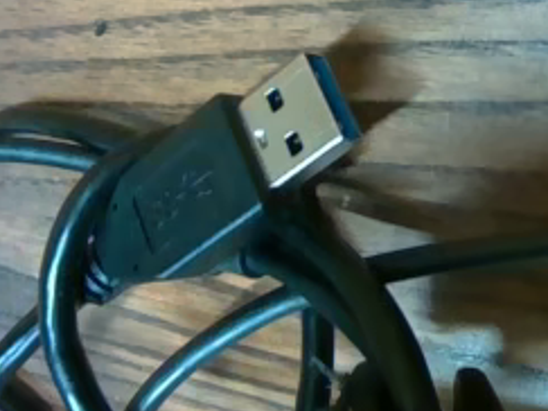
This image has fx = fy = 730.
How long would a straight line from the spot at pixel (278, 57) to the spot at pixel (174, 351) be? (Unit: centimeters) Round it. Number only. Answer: 6
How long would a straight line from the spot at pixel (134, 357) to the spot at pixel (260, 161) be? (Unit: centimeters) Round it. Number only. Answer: 7
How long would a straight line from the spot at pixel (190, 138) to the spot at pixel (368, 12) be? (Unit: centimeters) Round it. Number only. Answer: 3
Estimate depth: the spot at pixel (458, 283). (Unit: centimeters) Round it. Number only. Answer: 10
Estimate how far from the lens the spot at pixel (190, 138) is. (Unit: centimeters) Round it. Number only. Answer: 9
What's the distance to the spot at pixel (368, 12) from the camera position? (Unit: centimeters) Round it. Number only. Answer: 9
